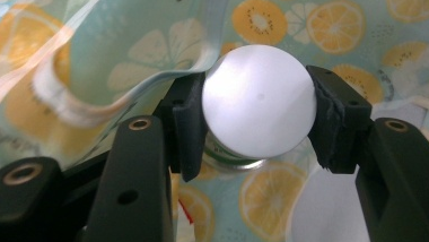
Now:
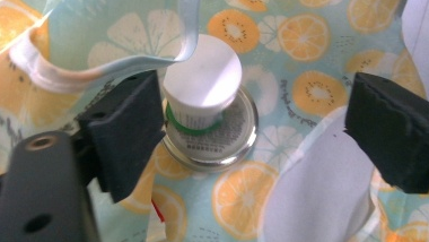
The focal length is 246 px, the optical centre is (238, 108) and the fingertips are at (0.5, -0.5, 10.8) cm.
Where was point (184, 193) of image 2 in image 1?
[211, 194]
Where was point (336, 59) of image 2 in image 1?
[372, 51]
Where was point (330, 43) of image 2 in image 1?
[364, 33]
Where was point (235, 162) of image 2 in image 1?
[262, 163]
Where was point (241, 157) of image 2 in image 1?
[268, 159]
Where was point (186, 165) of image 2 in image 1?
[213, 166]
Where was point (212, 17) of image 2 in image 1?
[237, 7]
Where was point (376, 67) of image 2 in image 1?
[417, 60]
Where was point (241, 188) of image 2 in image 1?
[268, 189]
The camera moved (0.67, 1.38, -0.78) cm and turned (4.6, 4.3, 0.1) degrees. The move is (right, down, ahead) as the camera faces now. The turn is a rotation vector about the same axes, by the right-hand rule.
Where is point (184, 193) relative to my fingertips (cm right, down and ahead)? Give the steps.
Match in image 1: (211, 194)
Lens distortion: small
With the camera's turn undone = (211, 194) rotated by (-4.6, -4.3, -0.1) degrees = (191, 218)
Disparity in y = 218 - 193 = 25 px
Pixels from centre = 218 - 108 = 110 px
Depth = (focal length * move down - pixels from centre * move ahead) / disparity = (246 * 1.38 - 110 * (-0.78)) / 25 = (339.48 - (-85.8)) / 25 = 425.28 / 25 = 17.0 cm
Right of the camera = (x - centre x) * depth / focal length = (184 - 238) * 17.0 / 246 = -3.7 cm
Down from the camera = (y - centre y) * depth / focal length = (193 - 108) * 17.0 / 246 = 5.9 cm
From the fingertips = (right, down, depth) - fingertips = (-3.7, 5.9, 17.0) - (0.5, -0.5, 10.8) = (-4.2, 6.4, 6.2) cm
Between the fingers? no
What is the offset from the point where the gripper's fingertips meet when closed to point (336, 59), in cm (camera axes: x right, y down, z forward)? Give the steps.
Match in image 1: (372, 51)
Lens distortion: small
With the camera's turn undone = (372, 51) rotated by (-4.6, -4.3, -0.1) degrees = (347, 73)
Disparity in y = 73 - 59 = 14 px
Pixels from centre = 73 - 108 = -35 px
Depth = (focal length * move down - pixels from centre * move ahead) / disparity = (246 * 1.38 - (-35) * (-0.78)) / 14 = (339.48 - 27.3) / 14 = 312.18 / 14 = 22.3 cm
Right of the camera = (x - centre x) * depth / focal length = (336 - 238) * 22.3 / 246 = 8.9 cm
Down from the camera = (y - centre y) * depth / focal length = (59 - 108) * 22.3 / 246 = -4.4 cm
From the fingertips = (right, down, depth) - fingertips = (8.9, -4.4, 22.3) - (0.5, -0.5, 10.8) = (8.4, -3.9, 11.5) cm
Between the fingers? no
